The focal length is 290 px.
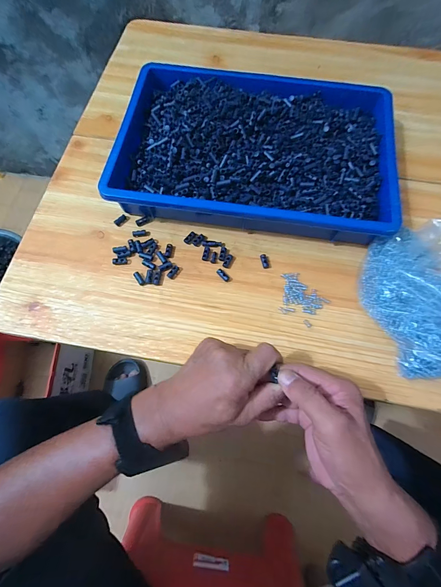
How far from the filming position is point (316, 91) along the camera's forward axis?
431 mm

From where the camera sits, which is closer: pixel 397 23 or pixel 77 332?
pixel 77 332

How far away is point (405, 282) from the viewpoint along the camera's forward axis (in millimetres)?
338

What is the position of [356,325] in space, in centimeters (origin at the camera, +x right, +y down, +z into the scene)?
(16.4, 3.8, 35.6)

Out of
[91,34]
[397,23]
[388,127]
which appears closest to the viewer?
[388,127]

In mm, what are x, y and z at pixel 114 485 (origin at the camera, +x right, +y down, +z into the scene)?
(-275, 498, 761)

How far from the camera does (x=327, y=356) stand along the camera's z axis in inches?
13.59

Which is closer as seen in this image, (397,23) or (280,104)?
(280,104)

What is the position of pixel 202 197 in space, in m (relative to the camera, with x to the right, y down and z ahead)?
(-0.022, -0.122, 0.374)

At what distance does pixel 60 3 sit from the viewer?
58.9cm

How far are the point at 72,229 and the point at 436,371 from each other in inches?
18.96

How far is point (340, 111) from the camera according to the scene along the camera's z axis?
17.18 inches

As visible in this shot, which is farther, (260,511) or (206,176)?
(260,511)

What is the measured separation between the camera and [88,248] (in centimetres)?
39.7

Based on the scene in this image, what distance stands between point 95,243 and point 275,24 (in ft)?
1.79

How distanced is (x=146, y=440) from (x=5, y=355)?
2.298 feet

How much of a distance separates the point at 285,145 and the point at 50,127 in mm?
827

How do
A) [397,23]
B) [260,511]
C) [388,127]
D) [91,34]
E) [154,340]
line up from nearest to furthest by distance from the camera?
[154,340], [388,127], [397,23], [91,34], [260,511]

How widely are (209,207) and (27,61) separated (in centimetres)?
72.2

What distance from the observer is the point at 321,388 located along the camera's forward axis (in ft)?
0.90

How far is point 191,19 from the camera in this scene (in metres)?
0.58

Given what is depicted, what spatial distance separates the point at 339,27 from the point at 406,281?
527 millimetres

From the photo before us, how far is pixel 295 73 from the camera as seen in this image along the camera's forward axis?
0.54 meters
